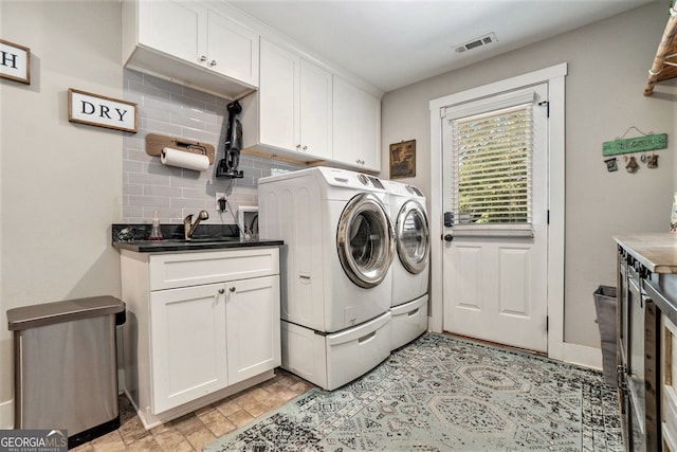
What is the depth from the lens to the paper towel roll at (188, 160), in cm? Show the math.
Edge pixels: (160, 154), (210, 165)
Real size across the line of sight ≈ 35.4 cm
Apparent size = √((210 − 160)² + (165 − 154)²) = 51 px
Focal length ≈ 310 px
Depth = focal length × real size ÷ apparent size = 310 × 35.4 ÷ 51 = 215.2 cm
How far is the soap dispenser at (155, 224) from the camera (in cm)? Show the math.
Edge pixels: (157, 212), (151, 240)
Real size across the line of sight ≈ 19.2 cm
Apparent size = √((157 − 151)² + (240 − 212)²) = 29 px
Depth = focal length × real size ÷ apparent size = 310 × 19.2 ÷ 29 = 205.2 cm
